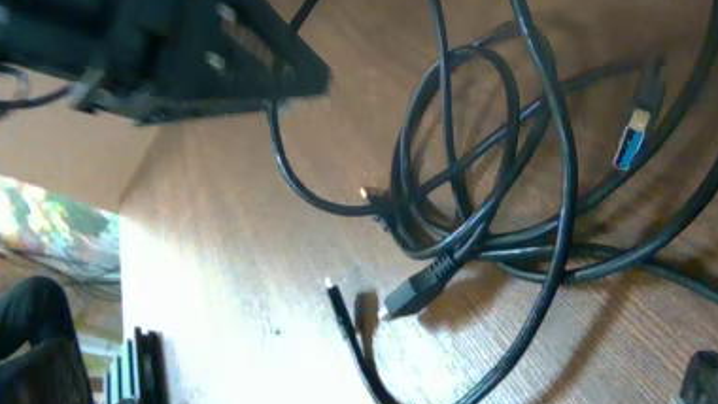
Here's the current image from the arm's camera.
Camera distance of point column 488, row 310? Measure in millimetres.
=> 276 millimetres.
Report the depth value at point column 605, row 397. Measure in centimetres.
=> 21.8 centimetres.
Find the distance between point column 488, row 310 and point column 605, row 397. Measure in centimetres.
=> 6.8 centimetres.
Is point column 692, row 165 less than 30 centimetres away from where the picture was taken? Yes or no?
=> Yes.
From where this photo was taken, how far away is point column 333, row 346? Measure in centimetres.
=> 35.6 centimetres.
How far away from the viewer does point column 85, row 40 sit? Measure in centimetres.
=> 23.3 centimetres.
